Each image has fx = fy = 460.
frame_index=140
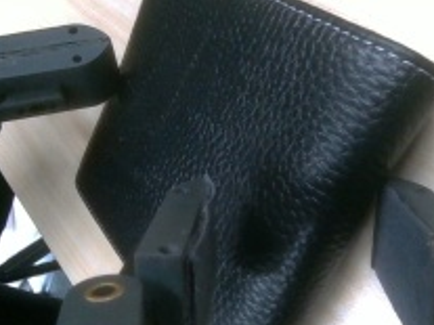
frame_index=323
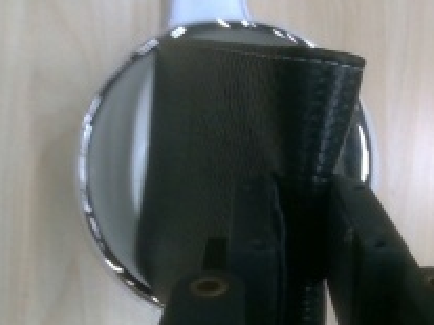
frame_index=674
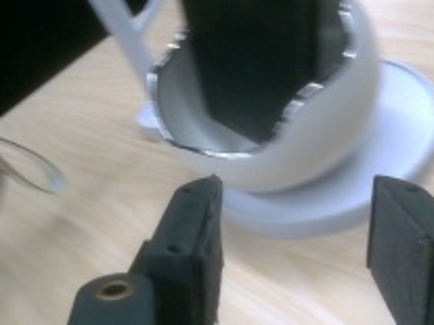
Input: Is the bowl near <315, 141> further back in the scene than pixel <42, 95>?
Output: no
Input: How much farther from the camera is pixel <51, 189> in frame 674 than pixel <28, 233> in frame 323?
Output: 0.16 metres
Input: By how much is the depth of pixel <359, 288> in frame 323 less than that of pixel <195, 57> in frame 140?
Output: 0.06 metres
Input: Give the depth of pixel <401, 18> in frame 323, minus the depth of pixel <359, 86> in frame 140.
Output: 0.26 metres
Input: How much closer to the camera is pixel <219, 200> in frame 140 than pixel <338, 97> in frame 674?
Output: 0.10 metres
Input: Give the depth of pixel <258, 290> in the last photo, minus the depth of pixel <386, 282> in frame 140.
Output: 0.16 metres
